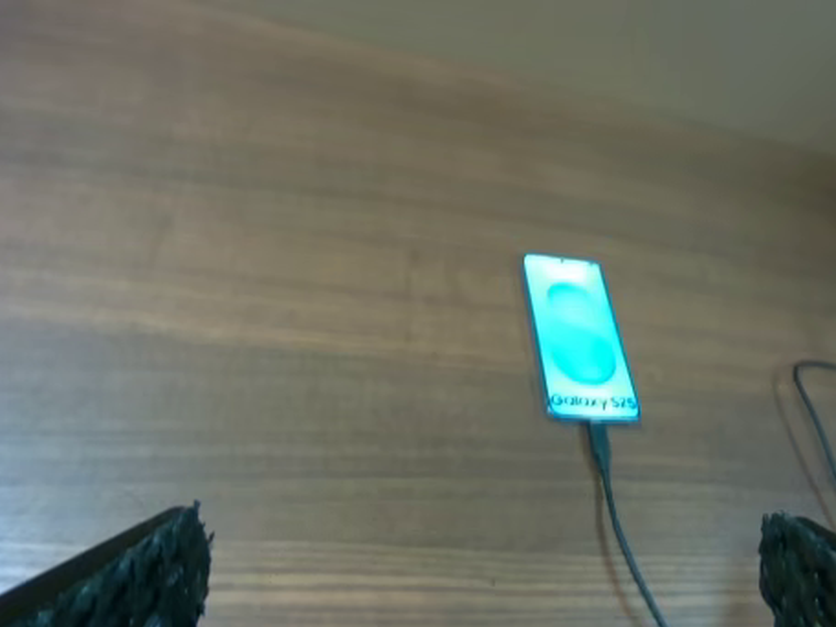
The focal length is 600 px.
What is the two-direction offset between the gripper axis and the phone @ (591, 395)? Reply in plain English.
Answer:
In the end effector's frame, pointing the fingers straight at the phone @ (591, 395) calls for a shift of 6.5 cm right and 14.7 cm down.
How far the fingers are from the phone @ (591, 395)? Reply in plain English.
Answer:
The phone @ (591, 395) lies roughly 32.1 cm from the fingertips.
